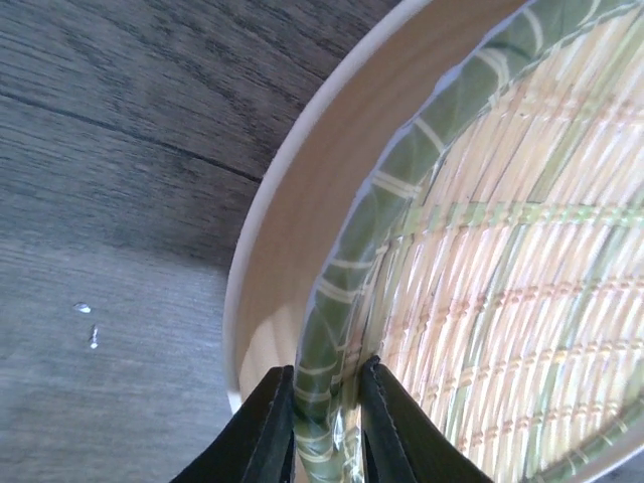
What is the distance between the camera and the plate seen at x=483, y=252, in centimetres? That's 12 cm.
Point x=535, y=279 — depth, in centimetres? The depth is 13 cm.
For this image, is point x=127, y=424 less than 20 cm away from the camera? Yes.
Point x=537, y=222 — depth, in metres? Maybe 0.12 m.
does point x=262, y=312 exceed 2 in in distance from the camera Yes.
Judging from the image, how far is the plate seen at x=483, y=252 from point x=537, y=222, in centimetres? Roughly 2 cm in a straight line.
